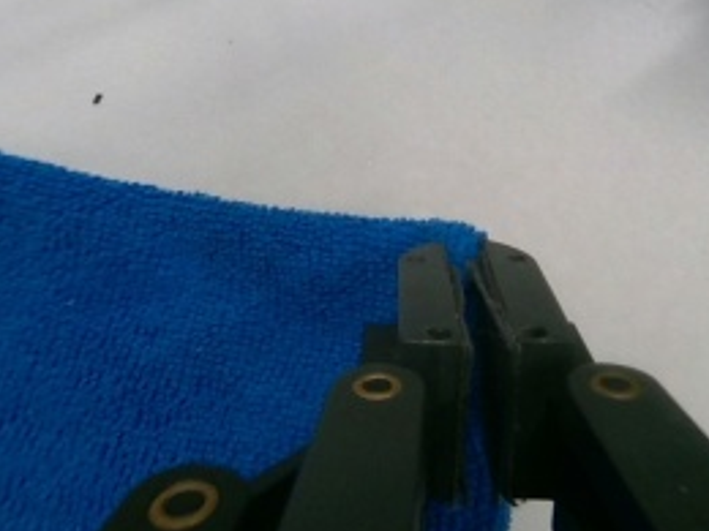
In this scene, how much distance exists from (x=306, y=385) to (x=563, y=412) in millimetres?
66

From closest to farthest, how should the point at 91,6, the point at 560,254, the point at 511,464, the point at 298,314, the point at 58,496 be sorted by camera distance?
the point at 511,464, the point at 58,496, the point at 298,314, the point at 560,254, the point at 91,6

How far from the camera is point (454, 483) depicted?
3.14 inches

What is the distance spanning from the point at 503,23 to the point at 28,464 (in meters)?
0.192

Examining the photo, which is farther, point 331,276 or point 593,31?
point 593,31

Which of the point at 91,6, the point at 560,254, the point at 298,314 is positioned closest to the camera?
the point at 298,314

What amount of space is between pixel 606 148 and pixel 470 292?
0.366 ft

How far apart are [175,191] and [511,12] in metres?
0.138

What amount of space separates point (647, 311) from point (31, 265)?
0.157 metres

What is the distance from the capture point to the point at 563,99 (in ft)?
0.635

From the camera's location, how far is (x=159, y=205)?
5.88 inches

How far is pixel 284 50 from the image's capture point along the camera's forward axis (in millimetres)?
191

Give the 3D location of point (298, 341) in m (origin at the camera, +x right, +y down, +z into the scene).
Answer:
(-0.012, 0.017, 0.132)

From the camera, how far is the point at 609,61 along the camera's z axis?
204mm

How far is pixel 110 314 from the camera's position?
0.439ft

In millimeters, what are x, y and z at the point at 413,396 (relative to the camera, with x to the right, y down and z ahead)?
(7, 15, 70)

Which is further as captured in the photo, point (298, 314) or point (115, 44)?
point (115, 44)

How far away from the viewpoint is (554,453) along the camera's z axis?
0.077 m

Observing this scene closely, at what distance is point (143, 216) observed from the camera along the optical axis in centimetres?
14.7

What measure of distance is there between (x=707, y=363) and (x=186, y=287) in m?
0.138

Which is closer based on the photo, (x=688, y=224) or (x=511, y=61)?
(x=688, y=224)

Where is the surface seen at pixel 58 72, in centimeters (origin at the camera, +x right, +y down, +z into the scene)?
(-8.6, -5.6, 17.8)

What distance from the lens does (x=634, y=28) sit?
0.699ft
